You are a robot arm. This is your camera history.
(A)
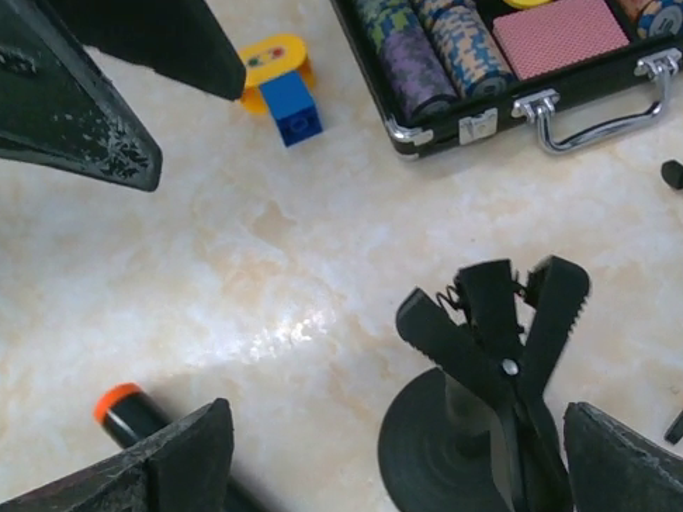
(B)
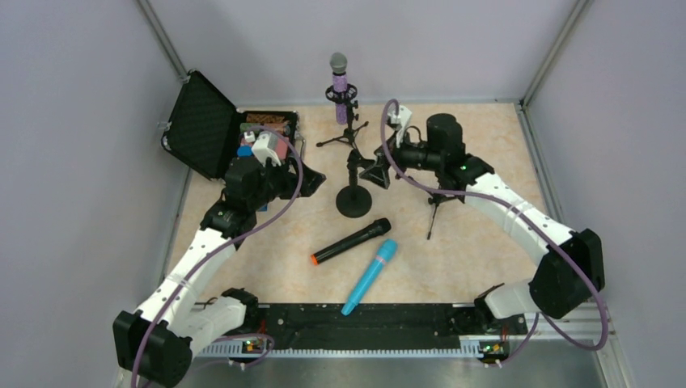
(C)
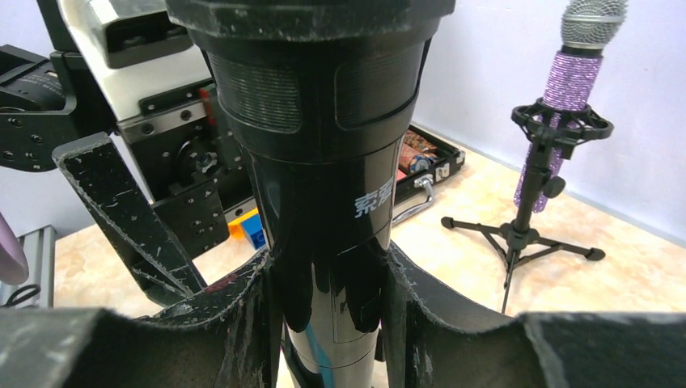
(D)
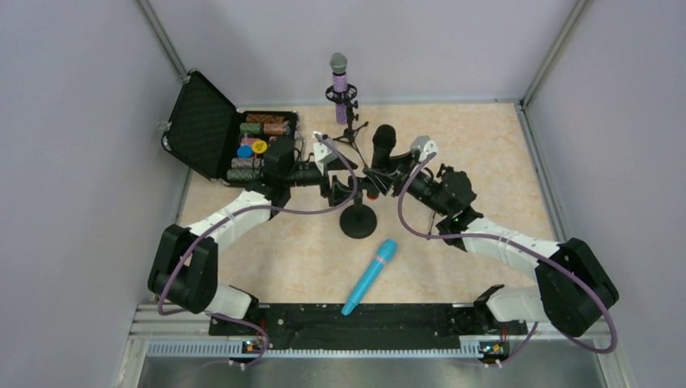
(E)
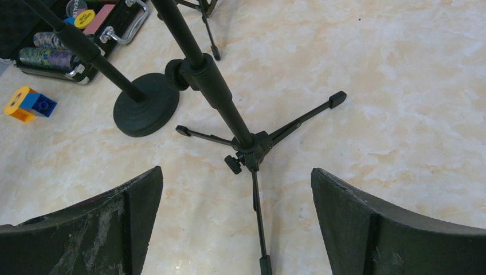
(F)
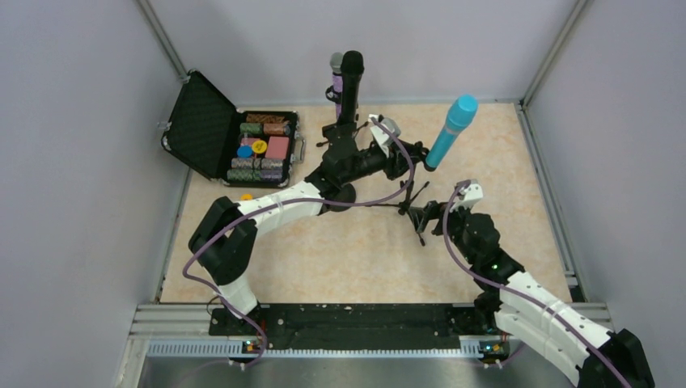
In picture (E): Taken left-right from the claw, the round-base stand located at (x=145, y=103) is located one hundred thirty-nine millimetres to the left.
